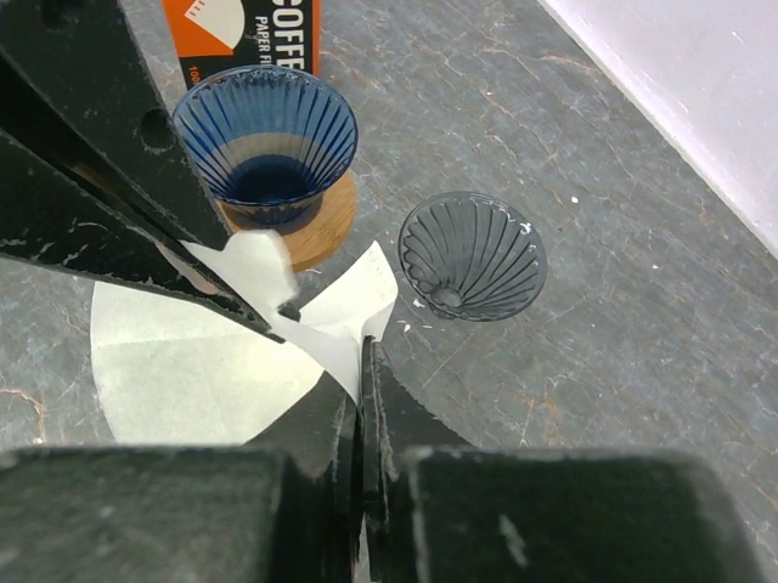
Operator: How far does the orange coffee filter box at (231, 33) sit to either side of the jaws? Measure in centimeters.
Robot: Left 12 centimeters
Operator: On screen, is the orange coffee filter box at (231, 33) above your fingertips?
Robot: Yes
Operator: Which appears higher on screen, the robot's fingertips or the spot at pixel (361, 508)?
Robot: The robot's fingertips
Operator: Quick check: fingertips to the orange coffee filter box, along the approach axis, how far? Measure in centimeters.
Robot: Approximately 41 centimeters
